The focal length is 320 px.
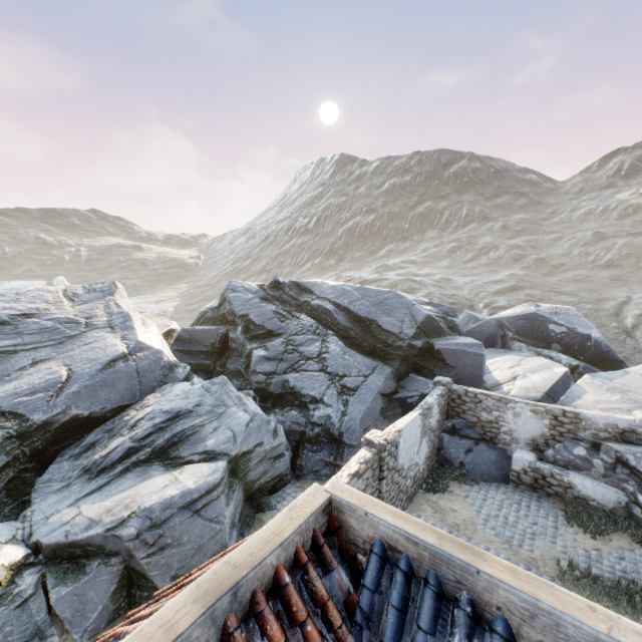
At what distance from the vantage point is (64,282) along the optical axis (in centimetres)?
1697

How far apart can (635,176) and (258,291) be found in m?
99.6

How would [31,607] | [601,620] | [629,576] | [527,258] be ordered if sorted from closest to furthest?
[601,620] < [31,607] < [629,576] < [527,258]

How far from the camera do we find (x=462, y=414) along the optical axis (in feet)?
43.5

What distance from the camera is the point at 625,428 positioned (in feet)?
34.5

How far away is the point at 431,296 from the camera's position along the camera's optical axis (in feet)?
126

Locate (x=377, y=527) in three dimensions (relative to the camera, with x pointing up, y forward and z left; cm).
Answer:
(-143, 223, -39)

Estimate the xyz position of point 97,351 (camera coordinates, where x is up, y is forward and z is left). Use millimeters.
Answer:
(-1196, 12547, 8724)

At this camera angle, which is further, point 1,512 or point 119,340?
point 119,340

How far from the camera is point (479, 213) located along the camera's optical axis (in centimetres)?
7494

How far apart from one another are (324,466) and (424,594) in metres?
10.8

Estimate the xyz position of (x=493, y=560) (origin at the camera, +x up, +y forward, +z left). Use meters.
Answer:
(-1.42, 1.90, -1.02)

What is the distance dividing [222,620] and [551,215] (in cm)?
9018

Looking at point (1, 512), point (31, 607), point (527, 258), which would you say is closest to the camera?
point (31, 607)

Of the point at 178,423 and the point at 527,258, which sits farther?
the point at 527,258

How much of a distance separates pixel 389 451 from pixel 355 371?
544 centimetres

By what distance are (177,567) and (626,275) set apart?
191 ft

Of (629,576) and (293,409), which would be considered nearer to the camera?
(629,576)

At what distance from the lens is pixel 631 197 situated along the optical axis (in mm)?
65562

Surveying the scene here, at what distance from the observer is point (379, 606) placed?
2.07 m

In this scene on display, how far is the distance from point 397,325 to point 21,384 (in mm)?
15398

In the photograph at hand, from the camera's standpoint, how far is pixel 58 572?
7219 millimetres

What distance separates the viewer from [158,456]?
388 inches
